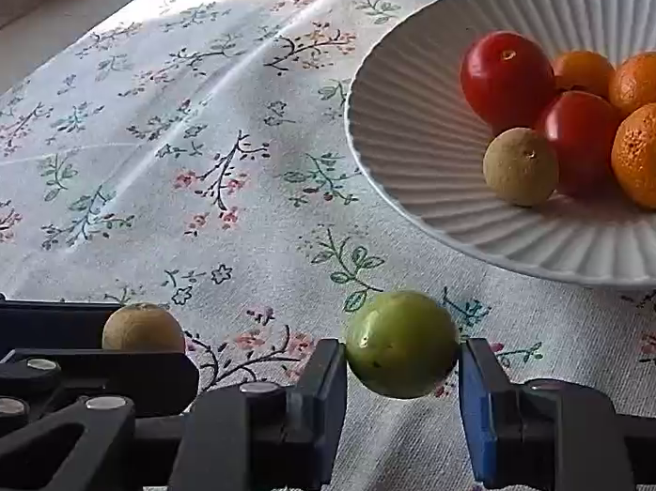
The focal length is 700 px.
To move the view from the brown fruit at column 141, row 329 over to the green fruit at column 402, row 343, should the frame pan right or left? right
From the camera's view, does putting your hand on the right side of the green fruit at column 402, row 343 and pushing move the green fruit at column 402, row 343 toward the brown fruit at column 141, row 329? yes
